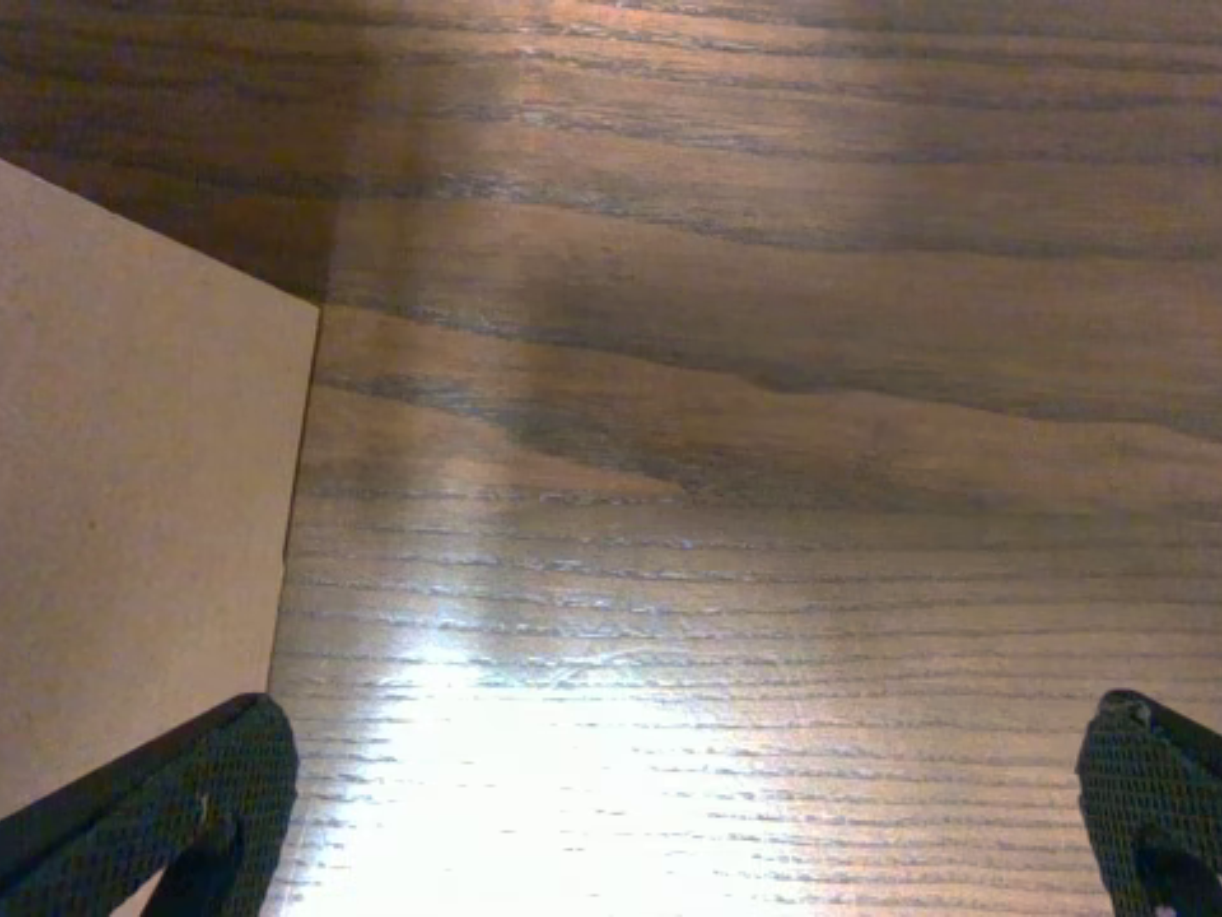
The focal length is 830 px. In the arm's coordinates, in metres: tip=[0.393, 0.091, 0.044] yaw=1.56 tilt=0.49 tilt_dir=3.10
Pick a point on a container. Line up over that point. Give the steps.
Container: at (75, 510)
Where the gripper would land: (670, 666)
Error right in the image: about -0.067 m
Error up in the image: about 0.027 m
Image right, in the arm's axes = (cos(yaw), sin(yaw)) = (cos(1.56), sin(1.56)) = (0.011, 1.000)
Image up, in the arm's axes = (-sin(yaw), cos(yaw)) = (-1.000, 0.011)
Move = error right * image right + error up * image up = -0.067 * (0.011, 1.000) + 0.027 * (-1.000, 0.011) = (-0.028, -0.067) m
Goal = tip + move = (0.393, 0.091) + (-0.028, -0.067) = (0.365, 0.024) m
Length of the move = sqrt((-0.028)^2 + (-0.067)^2) = 0.073 m
Already lined up (within 0.02 m)? 0.073 >= 0.02, so no
